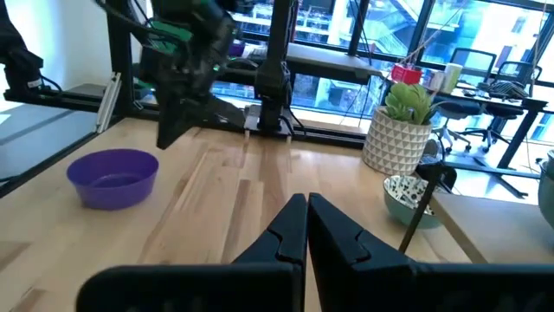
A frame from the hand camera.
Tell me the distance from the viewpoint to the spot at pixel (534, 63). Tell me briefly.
Around 3128 millimetres.
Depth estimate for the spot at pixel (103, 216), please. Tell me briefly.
Somewhere near 378 millimetres.
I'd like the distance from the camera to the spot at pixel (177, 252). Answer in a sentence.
I'd say 343 millimetres.
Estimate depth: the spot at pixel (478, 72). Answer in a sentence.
The camera is 3227 millimetres from the spot at pixel (478, 72).
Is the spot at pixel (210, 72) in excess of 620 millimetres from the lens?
no
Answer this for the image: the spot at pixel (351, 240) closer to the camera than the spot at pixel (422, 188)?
yes
